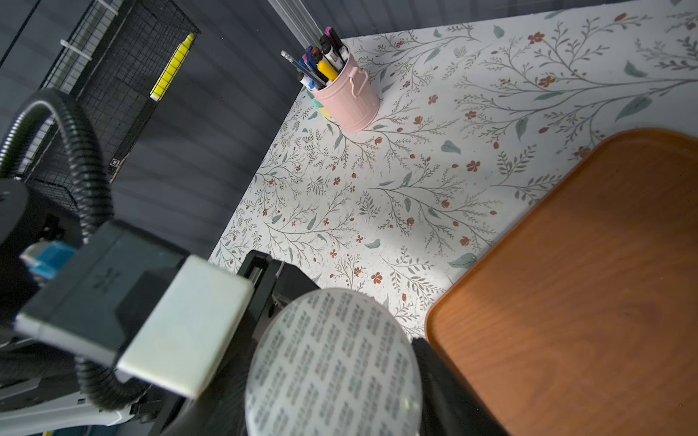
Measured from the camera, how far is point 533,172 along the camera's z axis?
0.294m

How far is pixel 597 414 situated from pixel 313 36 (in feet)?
2.764

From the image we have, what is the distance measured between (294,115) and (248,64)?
160mm

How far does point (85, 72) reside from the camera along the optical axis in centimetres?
43.7

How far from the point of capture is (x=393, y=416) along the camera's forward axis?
6.4 centimetres

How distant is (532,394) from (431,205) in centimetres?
21.6

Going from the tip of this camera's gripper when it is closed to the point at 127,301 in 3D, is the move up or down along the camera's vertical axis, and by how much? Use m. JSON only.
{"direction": "up", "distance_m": 0.030}

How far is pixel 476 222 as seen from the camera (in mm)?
312

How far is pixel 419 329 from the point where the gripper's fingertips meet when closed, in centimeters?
25.3

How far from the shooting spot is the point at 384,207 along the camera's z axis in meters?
0.400

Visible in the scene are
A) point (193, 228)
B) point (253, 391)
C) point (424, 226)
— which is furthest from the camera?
point (193, 228)

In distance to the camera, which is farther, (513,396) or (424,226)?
(424,226)

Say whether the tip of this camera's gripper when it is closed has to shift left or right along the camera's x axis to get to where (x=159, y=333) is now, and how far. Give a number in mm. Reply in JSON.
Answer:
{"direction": "left", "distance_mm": 46}

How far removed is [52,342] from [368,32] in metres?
0.700

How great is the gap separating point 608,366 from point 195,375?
0.320m

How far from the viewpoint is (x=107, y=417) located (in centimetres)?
35.1

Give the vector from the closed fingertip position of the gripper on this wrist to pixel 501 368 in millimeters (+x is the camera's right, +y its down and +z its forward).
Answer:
(167, 98, 155)

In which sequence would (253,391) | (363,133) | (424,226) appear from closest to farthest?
(253,391) < (424,226) < (363,133)

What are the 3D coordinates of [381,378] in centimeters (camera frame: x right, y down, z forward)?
(1.2, 4.4, 6.9)

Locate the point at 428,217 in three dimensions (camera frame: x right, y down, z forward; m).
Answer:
(0.130, 0.004, 0.352)

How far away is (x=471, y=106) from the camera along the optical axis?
1.208 feet

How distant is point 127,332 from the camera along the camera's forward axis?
0.060 m

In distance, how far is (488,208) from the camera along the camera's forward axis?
1.015ft

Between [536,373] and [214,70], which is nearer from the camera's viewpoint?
[536,373]

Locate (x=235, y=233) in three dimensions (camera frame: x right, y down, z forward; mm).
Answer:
(-265, 47, 633)

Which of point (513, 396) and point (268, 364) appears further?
point (513, 396)

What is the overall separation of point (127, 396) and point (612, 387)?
345 millimetres
